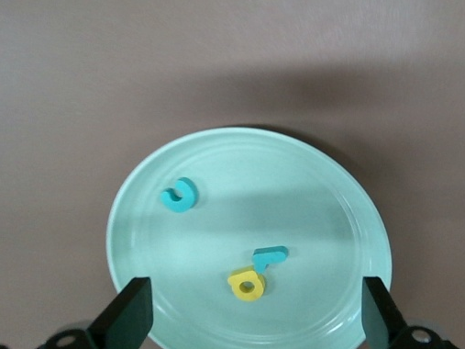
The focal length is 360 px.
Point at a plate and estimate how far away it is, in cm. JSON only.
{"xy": [271, 191], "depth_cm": 24.6}
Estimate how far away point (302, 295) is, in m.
0.264
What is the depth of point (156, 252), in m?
0.264
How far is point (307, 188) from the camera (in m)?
0.239
